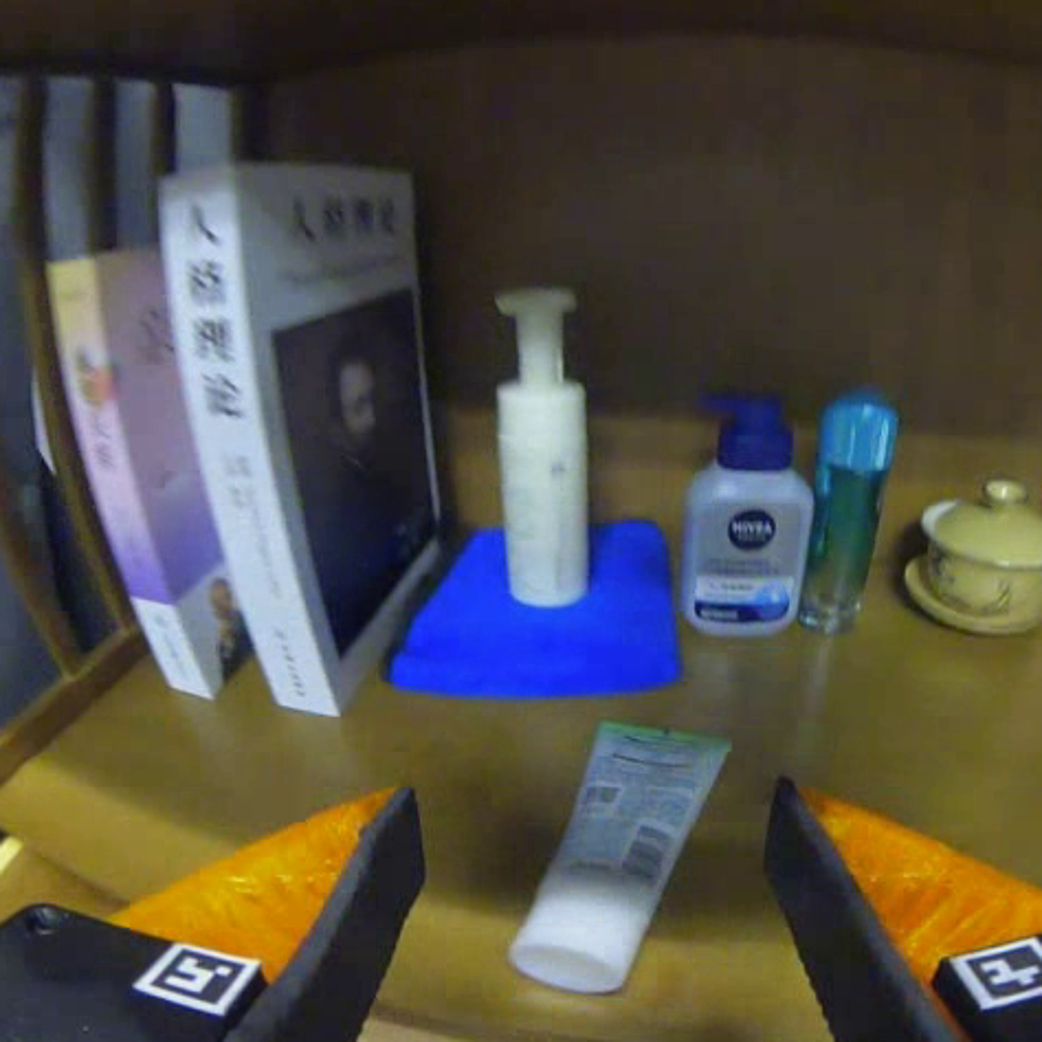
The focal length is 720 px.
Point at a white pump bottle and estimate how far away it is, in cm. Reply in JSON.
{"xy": [544, 396], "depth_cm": 32.7}
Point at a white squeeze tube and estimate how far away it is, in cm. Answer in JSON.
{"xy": [649, 766], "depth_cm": 26.5}
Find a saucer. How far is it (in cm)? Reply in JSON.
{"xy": [944, 612], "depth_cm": 35.5}
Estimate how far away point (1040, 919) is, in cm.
7.6
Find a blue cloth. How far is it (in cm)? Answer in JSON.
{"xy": [484, 649], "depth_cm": 32.4}
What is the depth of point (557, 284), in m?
0.39
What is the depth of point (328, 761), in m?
0.28
